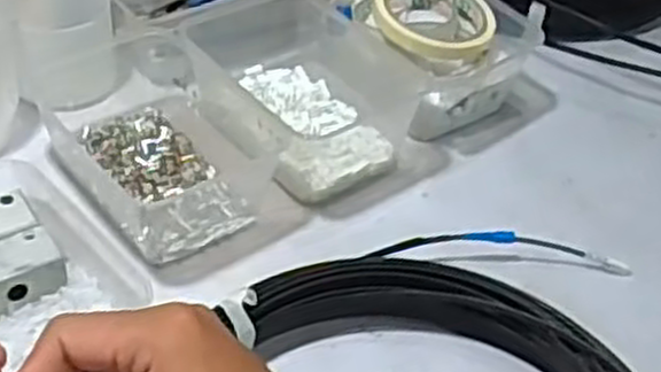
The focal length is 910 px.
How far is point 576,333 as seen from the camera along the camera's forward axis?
1.677 feet

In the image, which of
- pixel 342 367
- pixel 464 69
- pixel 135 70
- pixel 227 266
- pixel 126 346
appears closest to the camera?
pixel 126 346

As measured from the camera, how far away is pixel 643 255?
611 millimetres

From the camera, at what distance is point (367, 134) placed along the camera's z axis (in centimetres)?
67.0

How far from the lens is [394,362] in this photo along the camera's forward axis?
0.54 m

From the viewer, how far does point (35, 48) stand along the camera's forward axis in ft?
2.15

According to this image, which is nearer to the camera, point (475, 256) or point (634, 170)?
point (475, 256)

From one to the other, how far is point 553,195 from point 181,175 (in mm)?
268

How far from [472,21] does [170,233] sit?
0.973 feet

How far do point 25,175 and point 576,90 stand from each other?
1.449ft

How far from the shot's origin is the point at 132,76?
2.423 ft

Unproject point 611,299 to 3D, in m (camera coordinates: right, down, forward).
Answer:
(0.177, 0.071, 0.584)

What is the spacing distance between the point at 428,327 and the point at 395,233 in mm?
101

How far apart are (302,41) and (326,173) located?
0.18 metres

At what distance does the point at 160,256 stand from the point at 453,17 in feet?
1.02

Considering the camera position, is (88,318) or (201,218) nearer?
(88,318)

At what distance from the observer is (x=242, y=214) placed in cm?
61.6

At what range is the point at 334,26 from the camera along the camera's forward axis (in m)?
0.75

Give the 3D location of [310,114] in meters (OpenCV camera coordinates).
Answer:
(-0.015, -0.054, 0.691)

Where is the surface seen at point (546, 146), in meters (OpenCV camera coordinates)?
(0.164, -0.030, 0.701)

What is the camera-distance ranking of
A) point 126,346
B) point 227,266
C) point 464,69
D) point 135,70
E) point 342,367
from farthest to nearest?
point 135,70 → point 464,69 → point 227,266 → point 342,367 → point 126,346

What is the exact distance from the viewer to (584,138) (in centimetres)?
70.8

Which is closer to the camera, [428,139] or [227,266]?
[227,266]
